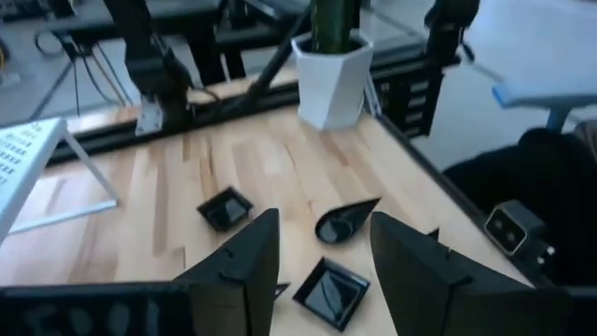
Would the small black square plate at <330, 293> go between two walls 3 centimeters apart? Answer yes or no.
Answer: No.
Estimate how far the white stand at <30, 140> lies from the small black square plate at <330, 293> in the physical scene.
Answer: 38.0 centimeters.
What depth would a depth sensor at the camera report for the white stand at <30, 140>?
Answer: 34.1 centimeters.
please estimate depth for the small black square plate at <330, 293>
Answer: 32.6 centimeters.
